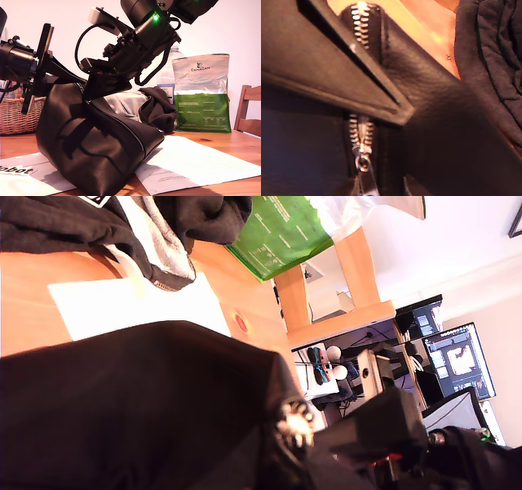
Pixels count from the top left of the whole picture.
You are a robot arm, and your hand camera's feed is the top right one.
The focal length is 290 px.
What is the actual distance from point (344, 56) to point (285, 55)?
21mm

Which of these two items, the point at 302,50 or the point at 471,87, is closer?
the point at 302,50

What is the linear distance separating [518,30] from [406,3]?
0.163m

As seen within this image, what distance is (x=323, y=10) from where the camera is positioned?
0.344 ft

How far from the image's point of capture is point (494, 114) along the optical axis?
0.977ft

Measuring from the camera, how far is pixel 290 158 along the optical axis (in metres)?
0.114

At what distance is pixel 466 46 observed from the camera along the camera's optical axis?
0.341 metres

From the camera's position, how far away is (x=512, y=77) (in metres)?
0.320

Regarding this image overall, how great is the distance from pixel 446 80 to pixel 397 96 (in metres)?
0.021

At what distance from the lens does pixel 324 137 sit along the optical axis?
0.377 ft

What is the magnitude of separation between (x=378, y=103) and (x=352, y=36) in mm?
26

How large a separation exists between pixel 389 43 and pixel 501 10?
253mm

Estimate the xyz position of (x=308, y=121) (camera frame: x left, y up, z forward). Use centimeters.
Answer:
(3.3, -0.9, 11.5)

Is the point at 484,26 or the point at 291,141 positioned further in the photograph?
the point at 484,26

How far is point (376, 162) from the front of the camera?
0.374 feet

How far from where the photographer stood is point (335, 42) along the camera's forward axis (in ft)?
0.362

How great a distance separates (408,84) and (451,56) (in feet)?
0.848

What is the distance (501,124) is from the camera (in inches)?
11.45

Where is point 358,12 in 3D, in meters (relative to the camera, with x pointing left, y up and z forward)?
(0.013, 0.032, 0.114)

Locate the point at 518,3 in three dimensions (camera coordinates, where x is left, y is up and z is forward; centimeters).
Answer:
(-12.7, 9.4, 31.4)
